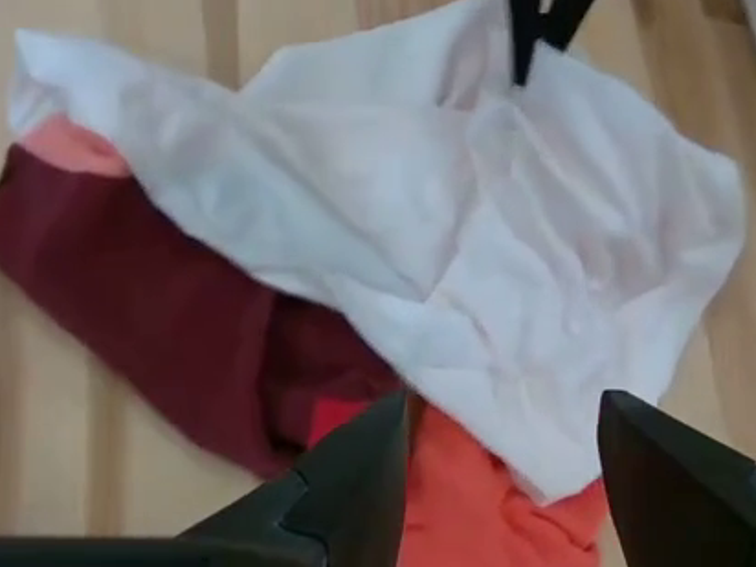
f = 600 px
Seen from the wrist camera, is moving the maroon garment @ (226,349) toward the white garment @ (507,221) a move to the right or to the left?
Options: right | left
right
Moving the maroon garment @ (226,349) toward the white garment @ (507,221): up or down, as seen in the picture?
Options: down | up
up
